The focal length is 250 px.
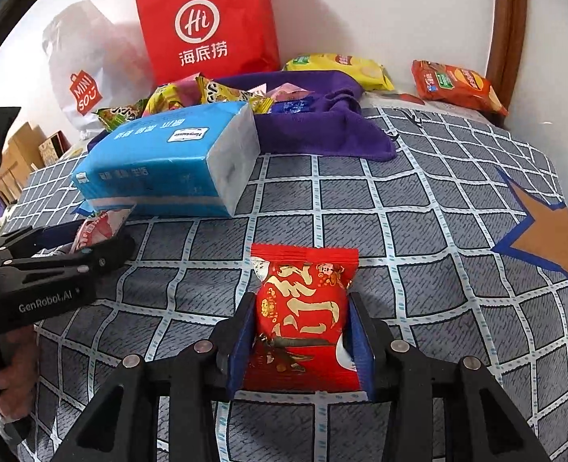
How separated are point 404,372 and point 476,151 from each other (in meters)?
0.265

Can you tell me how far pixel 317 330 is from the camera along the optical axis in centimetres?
9.3

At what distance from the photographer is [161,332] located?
114 millimetres

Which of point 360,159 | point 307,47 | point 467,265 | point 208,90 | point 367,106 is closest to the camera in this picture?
point 467,265

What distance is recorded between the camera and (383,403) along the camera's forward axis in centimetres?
7.9

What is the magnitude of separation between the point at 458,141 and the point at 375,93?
17.1 centimetres

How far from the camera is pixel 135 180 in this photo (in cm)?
15.1

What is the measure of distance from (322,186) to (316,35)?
0.391 m

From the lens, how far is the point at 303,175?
194 mm

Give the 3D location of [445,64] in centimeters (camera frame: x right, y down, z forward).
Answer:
(32.4, -35.2, 34.5)

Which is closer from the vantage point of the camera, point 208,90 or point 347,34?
point 208,90

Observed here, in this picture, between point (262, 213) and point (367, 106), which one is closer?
point (262, 213)

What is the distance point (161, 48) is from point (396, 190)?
452mm

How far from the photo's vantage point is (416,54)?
35.0 centimetres

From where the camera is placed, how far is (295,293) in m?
0.104

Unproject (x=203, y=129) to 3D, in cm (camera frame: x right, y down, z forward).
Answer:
(-5.3, -6.6, 14.6)

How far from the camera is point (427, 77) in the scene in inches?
12.57
